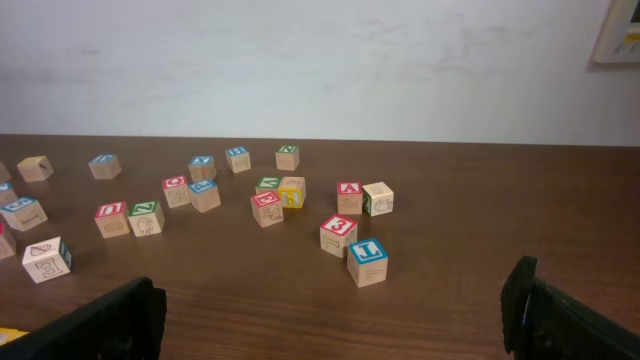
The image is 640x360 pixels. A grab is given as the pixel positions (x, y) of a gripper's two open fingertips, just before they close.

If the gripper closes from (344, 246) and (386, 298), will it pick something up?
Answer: No

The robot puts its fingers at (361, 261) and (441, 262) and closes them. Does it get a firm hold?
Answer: No

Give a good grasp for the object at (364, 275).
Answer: [[341, 275], [390, 262]]

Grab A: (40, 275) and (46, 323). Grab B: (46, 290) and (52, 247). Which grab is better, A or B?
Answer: B

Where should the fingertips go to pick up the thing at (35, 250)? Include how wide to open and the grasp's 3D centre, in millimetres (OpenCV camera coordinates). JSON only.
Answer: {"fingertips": [[21, 276], [81, 256]], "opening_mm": 53, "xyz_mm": [-283, 93, 344]}

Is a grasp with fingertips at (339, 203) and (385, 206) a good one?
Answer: No

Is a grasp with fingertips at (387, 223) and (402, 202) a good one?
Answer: No

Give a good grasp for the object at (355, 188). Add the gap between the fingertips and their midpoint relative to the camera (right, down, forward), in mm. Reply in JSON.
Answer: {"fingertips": [[330, 204], [399, 206]], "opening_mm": 89, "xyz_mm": [61, 34, 420]}

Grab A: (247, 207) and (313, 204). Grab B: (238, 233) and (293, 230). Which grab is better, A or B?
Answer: A

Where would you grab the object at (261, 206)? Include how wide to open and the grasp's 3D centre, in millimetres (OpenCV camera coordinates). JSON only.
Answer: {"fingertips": [[245, 210], [314, 202]], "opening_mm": 90, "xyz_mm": [-48, 36, 425]}

